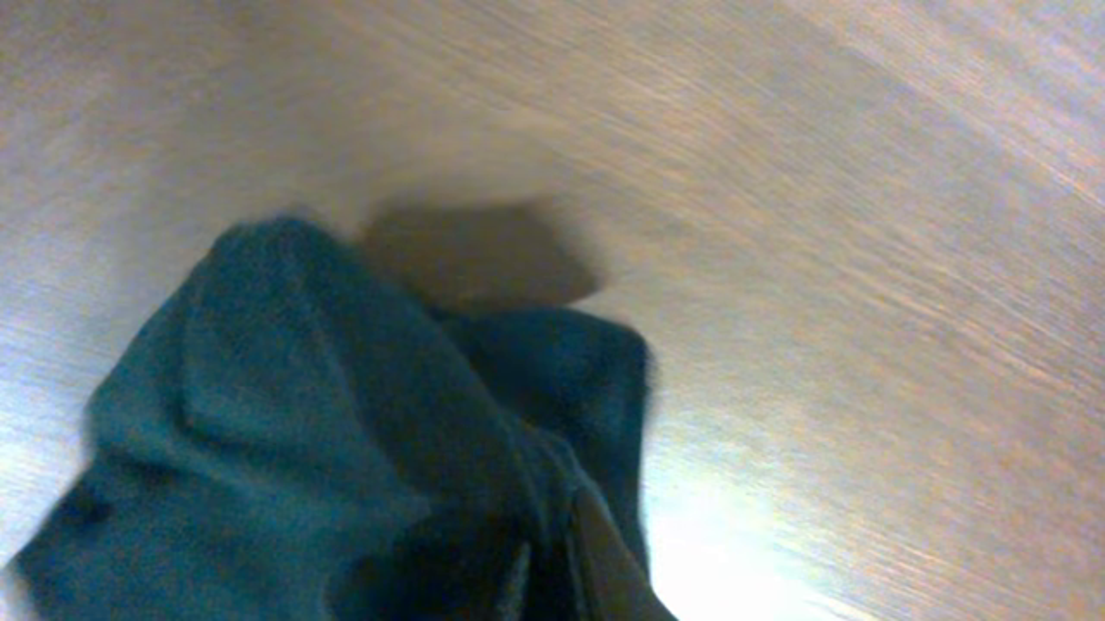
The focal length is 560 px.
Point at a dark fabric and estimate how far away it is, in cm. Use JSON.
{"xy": [232, 520], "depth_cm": 18.4}
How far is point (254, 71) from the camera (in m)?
0.199
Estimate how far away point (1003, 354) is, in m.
0.286
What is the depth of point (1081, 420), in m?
0.300
